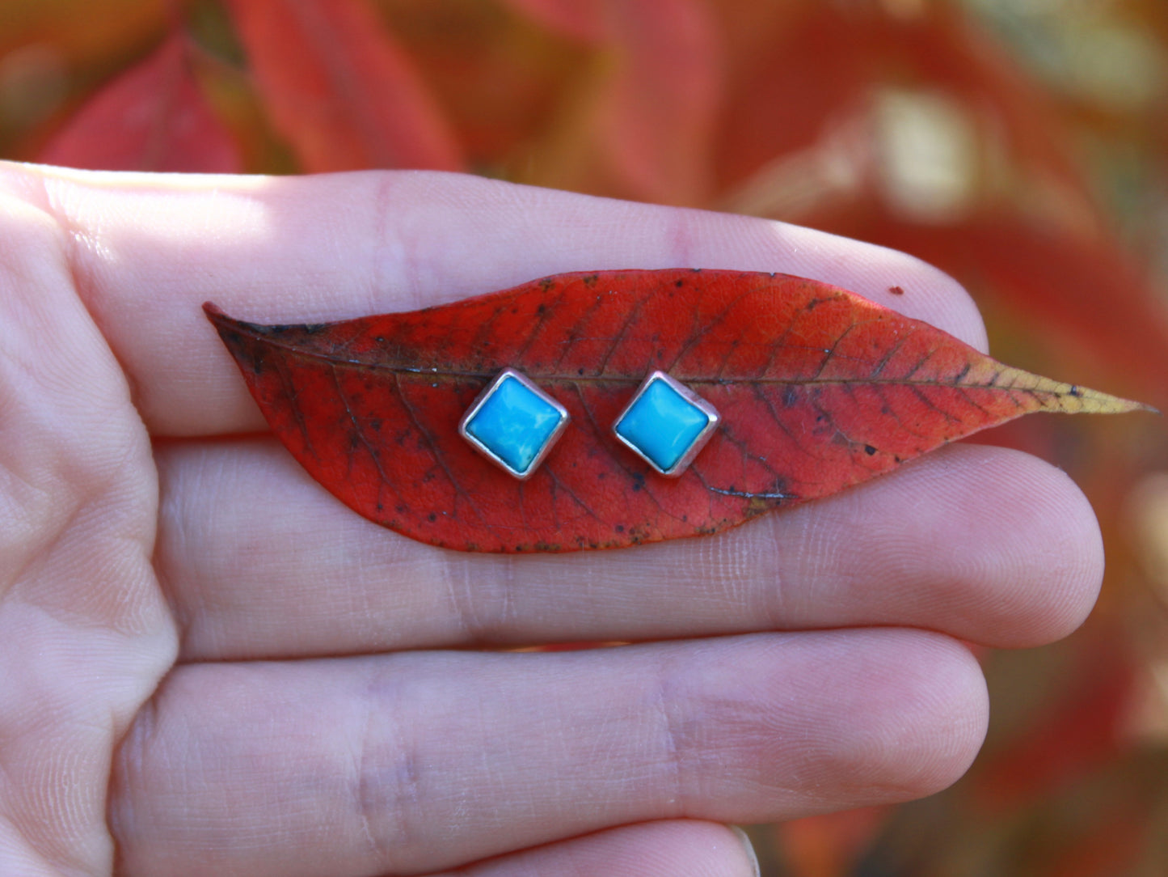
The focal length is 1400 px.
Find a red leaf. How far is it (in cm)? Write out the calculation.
Position in the image: (591, 360)
Edges: (269, 417), (1131, 402)
Size in the image = sqrt((1131 - 269)^2 + (417 - 402)^2) = 862 px
Real size ≈ 7.1 cm
Distance = focal length * real size / size in the image = 1400 * 7.1 / 862 = 11.5 cm
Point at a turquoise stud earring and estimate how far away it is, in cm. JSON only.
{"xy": [514, 423], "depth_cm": 11.2}
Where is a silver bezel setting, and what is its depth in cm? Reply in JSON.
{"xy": [491, 453], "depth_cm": 11.3}
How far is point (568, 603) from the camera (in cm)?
11.9
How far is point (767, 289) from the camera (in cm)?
11.3
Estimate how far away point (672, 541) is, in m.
0.116
